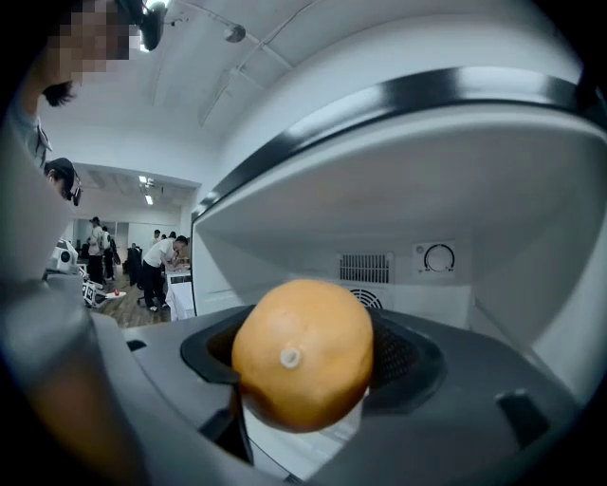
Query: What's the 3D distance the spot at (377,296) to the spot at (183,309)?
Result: 43.0 inches
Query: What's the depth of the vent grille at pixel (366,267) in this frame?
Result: 9.3 inches
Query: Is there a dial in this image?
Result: Yes
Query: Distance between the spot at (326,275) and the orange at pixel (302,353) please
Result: 8.8 inches
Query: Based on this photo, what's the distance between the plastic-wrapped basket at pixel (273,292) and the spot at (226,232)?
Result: No plastic-wrapped basket in this image
